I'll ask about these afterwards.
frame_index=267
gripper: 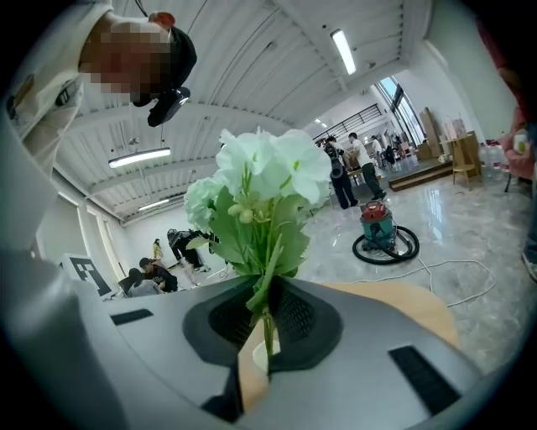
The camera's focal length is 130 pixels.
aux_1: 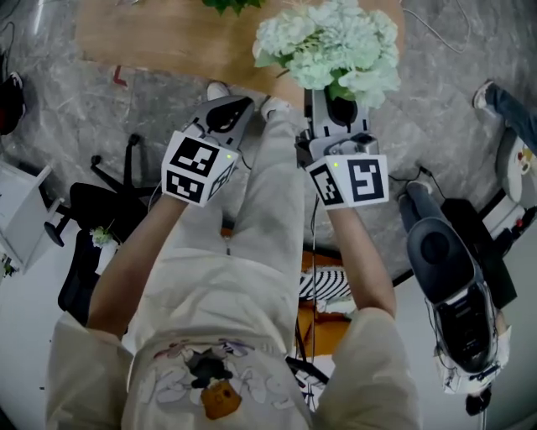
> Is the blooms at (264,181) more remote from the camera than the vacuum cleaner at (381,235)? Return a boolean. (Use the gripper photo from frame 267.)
false
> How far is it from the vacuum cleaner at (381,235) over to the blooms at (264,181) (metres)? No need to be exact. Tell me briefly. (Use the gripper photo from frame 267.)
It's about 1.4 m.
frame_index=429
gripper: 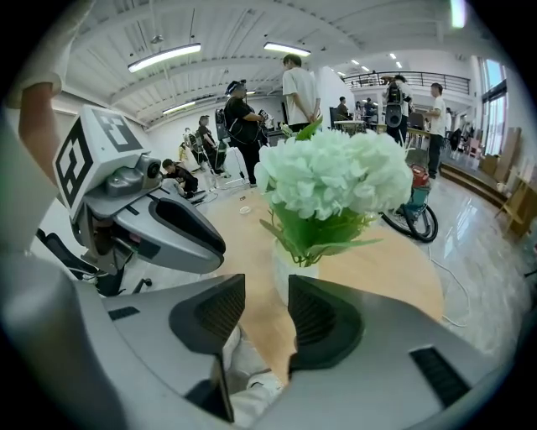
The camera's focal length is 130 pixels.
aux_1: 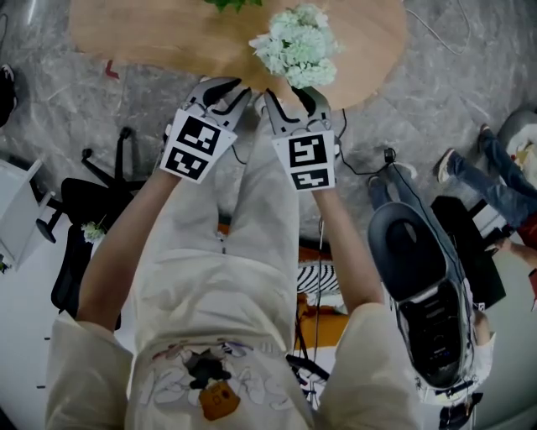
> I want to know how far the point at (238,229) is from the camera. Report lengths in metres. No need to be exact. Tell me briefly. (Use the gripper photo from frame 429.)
I'd estimate 0.5 m.
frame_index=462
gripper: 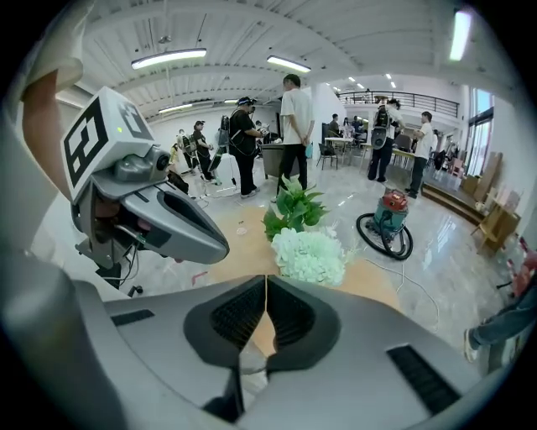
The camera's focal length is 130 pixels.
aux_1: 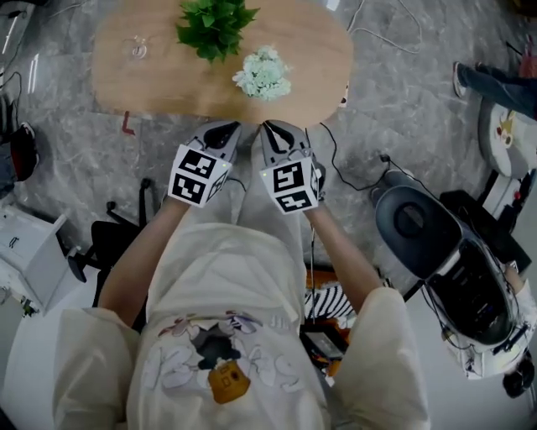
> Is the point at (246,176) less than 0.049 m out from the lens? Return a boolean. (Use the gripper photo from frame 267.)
false
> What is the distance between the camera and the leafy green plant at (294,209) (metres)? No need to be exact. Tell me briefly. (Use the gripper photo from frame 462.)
Approximately 0.3 m.
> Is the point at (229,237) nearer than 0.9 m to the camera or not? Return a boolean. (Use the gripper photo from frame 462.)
true
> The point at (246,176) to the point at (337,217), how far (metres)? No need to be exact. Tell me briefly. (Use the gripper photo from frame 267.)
Roughly 2.8 m.
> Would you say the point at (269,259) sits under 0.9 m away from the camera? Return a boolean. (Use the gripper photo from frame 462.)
true
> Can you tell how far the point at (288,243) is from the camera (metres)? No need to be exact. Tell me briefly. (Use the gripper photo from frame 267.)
I'd estimate 0.1 m.
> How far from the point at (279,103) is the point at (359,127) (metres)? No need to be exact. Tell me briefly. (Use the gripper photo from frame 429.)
Roughly 3.7 m.
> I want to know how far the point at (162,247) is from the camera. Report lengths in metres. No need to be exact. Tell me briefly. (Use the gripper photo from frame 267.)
Close to 4.1 m.
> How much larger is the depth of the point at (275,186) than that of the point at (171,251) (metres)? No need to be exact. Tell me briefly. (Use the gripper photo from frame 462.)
Around 2.2 m, I think.
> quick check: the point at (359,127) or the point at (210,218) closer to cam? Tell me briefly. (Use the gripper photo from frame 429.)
The closer one is the point at (210,218).
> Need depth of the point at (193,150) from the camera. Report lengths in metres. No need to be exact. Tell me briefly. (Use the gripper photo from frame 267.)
Close to 2.8 m.
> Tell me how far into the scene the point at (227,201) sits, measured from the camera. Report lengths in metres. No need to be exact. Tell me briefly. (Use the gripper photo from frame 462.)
Somewhere near 2.1 m.
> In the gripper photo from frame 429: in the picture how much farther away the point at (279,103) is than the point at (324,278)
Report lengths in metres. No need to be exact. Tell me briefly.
The gap is 4.3 m.
